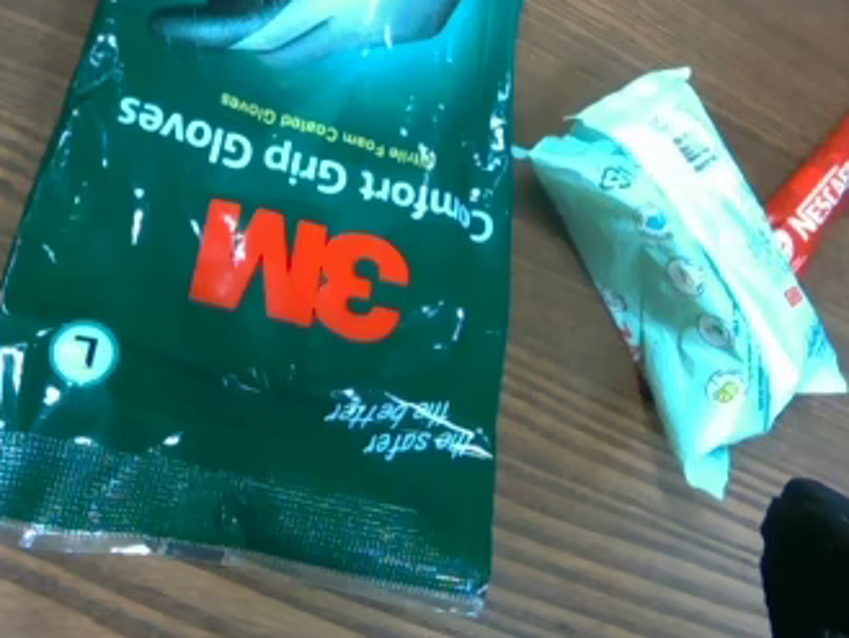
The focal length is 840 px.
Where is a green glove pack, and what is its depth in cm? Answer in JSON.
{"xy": [238, 380], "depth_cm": 21.3}
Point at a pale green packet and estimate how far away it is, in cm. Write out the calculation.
Location: (641, 174)
Edge pixels: (604, 99), (768, 430)
Size in pixels = √((768 − 604)² + (430 − 99)²) = 369 px
Physical size ≈ 11.2 cm
Depth = focal length × physical size ÷ size in pixels = 840 × 11.2 ÷ 369 = 25.5 cm
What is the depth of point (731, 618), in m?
0.270
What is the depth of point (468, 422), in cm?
23.2
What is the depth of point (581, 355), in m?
0.273
